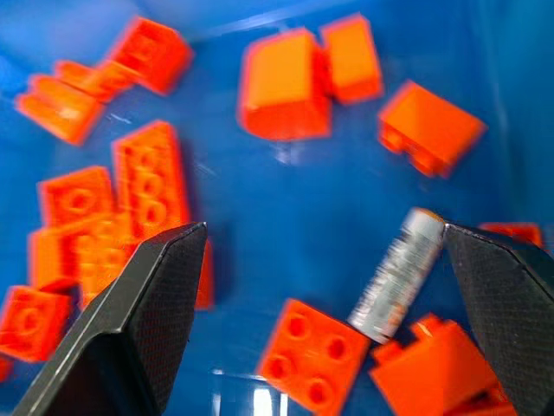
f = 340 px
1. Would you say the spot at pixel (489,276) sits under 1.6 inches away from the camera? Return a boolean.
false
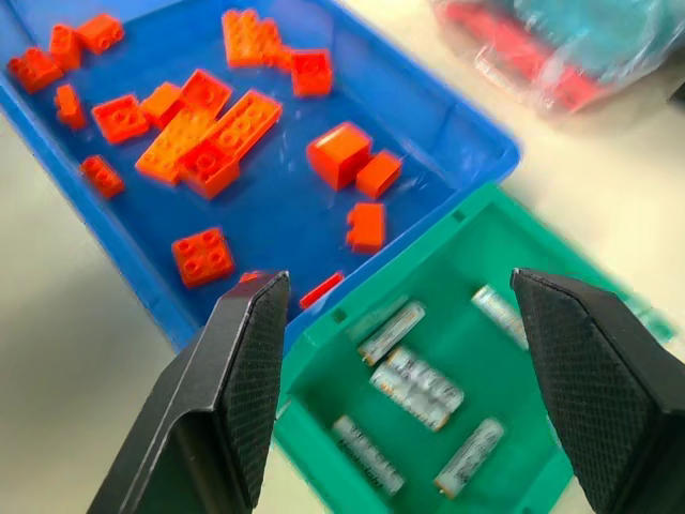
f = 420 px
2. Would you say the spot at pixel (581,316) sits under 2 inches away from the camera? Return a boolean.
false
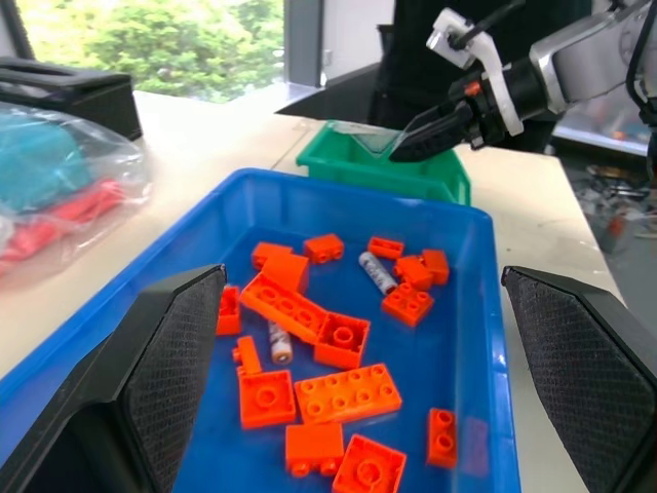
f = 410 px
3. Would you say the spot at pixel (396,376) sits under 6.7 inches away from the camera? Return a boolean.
false
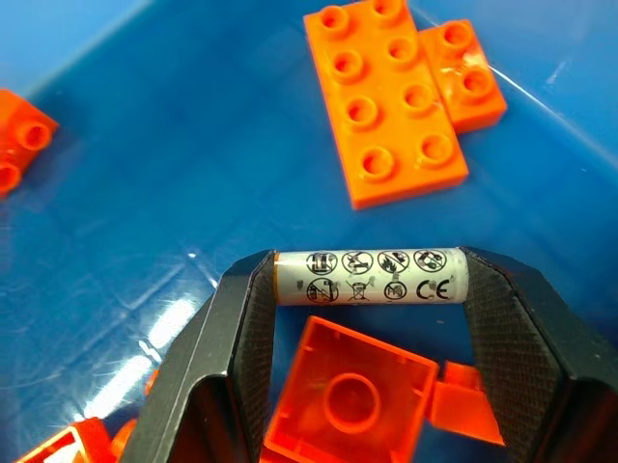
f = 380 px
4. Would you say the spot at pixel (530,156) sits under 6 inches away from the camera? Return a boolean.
true
